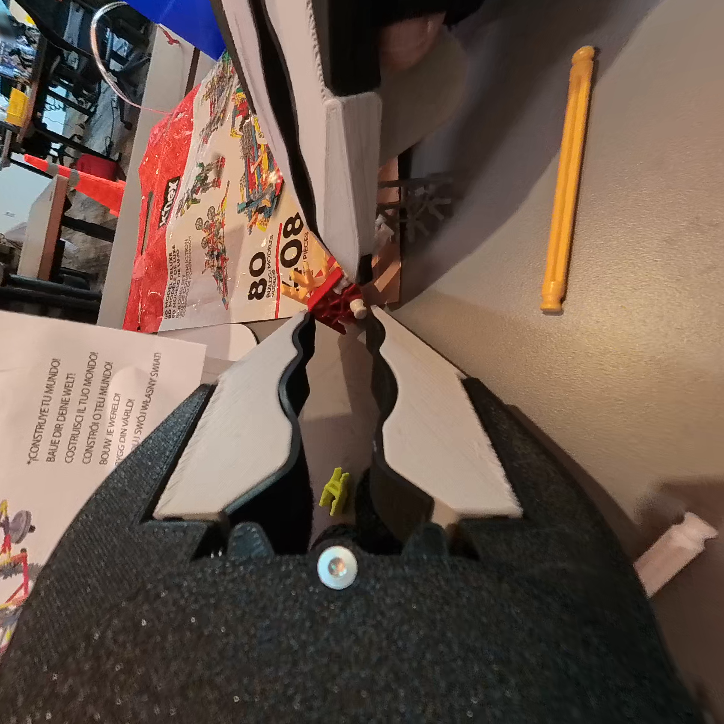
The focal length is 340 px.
Q: Distance from camera: which is greater, point [518, 290] or point [228, 433]?
A: Point [518, 290], I'd say.
Q: Is point [253, 460] less than 3 cm out from the lens?
A: No
Q: Give me the direct distance from point [253, 460] to point [620, 495].
A: approx 9.9 cm
Q: Which is nearer to the camera, would you say: point [562, 101] or point [376, 44]?
A: The closer one is point [376, 44].
Q: camera distance: point [620, 495] less than point [583, 546]?
A: No
Q: What's the straight distance from point [518, 290] over to point [376, 44]?
A: Straight line: 8.4 cm.
